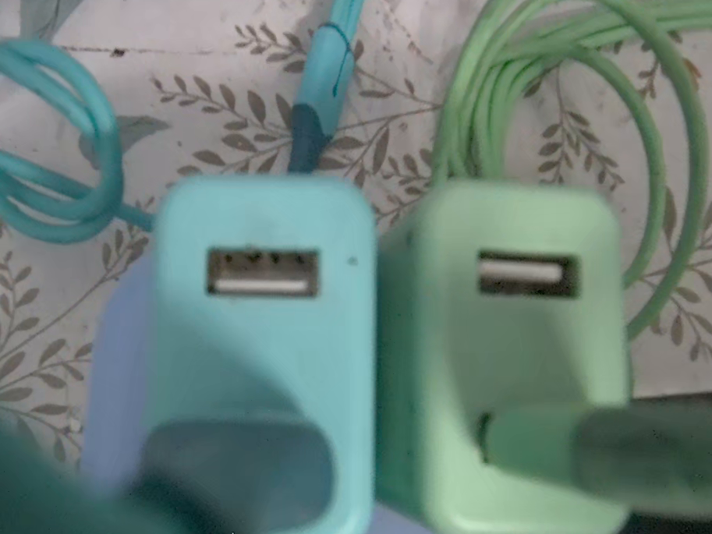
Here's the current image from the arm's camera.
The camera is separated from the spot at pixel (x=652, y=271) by 6 in.
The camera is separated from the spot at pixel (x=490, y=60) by 6 in.
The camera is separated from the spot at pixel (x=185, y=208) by 2 in.
